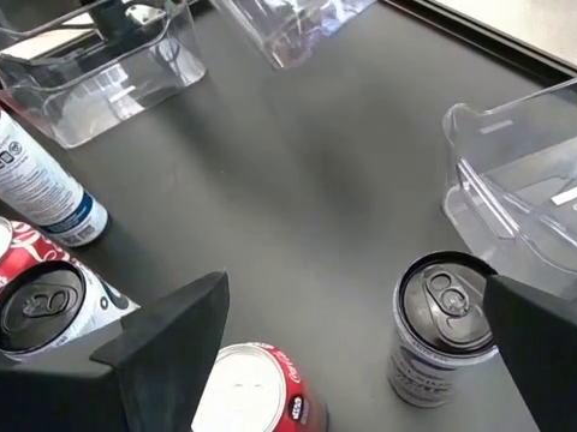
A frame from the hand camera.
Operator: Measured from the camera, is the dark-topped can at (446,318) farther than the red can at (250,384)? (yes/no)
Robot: no
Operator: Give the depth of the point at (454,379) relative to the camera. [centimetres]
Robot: 20.0 cm, roughly.
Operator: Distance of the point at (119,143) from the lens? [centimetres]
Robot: 53.8 cm.
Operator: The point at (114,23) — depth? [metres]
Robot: Somewhere near 0.634 m.
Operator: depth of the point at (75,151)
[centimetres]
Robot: Around 54.5 cm.
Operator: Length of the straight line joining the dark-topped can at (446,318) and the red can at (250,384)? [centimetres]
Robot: It comes to 11.0 cm.
